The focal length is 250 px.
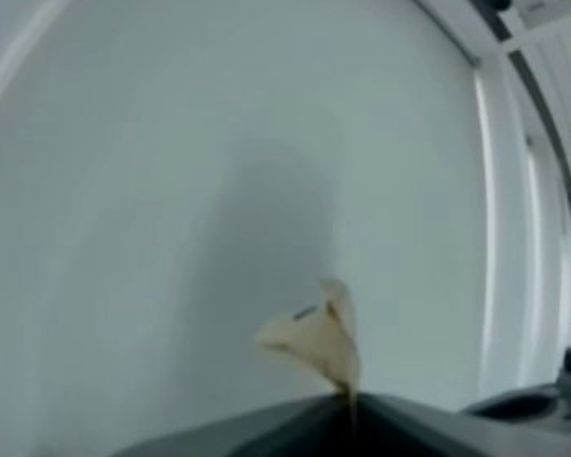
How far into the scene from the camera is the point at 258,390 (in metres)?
0.366

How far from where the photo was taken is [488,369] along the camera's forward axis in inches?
26.98

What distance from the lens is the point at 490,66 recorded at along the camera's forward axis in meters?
1.010

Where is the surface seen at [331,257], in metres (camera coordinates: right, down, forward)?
(0.090, 0.056, 0.477)

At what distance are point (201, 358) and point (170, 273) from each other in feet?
0.440

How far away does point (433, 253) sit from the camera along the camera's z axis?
2.072ft

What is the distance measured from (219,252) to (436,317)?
622 millimetres

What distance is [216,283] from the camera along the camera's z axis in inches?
14.97

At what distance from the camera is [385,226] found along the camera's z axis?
55.7 cm

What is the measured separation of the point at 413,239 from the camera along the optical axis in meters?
0.599

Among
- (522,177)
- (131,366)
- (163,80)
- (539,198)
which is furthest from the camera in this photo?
(539,198)

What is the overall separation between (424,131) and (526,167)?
68.7cm

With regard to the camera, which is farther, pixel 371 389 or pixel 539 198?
pixel 539 198

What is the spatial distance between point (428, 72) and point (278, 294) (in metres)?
1.015

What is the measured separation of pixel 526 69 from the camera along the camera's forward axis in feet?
3.385

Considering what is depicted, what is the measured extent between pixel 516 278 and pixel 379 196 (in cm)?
76.6

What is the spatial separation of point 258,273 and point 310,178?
21.1cm

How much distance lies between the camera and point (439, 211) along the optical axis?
2.232ft

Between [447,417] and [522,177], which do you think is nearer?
[447,417]

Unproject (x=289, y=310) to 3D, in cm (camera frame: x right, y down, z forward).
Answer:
(0.4, 14.4, 41.9)

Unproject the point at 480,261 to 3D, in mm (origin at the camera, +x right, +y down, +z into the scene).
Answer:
(771, 111, 778)

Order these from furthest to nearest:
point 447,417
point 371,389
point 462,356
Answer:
1. point 462,356
2. point 371,389
3. point 447,417

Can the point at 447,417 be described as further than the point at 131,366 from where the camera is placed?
No
